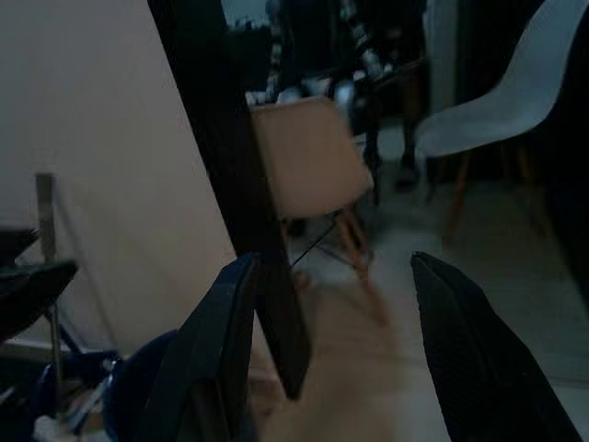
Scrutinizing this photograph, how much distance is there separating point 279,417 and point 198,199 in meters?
0.588

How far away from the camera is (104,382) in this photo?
103.6cm

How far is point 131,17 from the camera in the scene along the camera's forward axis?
1.706ft

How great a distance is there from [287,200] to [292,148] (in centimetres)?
11.6

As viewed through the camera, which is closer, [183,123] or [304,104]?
[183,123]

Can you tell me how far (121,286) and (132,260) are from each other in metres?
0.107

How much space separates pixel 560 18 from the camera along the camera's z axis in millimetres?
1046

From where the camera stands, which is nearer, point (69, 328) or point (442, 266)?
point (442, 266)

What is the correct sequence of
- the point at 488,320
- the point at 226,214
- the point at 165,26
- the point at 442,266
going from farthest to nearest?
the point at 226,214
the point at 165,26
the point at 442,266
the point at 488,320

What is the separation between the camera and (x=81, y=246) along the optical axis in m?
0.835

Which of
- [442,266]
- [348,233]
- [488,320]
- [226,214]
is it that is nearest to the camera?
[488,320]

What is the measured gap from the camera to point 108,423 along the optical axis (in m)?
0.695

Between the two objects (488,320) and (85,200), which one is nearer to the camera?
(488,320)

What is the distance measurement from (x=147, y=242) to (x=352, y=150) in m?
0.475

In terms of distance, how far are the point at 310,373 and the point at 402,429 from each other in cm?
26.6

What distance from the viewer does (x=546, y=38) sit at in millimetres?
1097

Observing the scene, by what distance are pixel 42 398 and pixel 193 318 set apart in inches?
49.40

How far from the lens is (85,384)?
1053mm

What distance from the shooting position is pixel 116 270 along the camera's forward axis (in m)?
0.846

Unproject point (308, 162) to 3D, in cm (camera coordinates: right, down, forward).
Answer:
(2.9, -11.5, 80.5)

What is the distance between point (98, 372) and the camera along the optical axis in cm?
105.4

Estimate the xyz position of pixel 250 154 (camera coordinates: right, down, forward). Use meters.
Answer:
(-0.090, -0.126, 0.762)

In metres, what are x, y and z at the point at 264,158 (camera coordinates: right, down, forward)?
(-0.068, -0.128, 0.836)
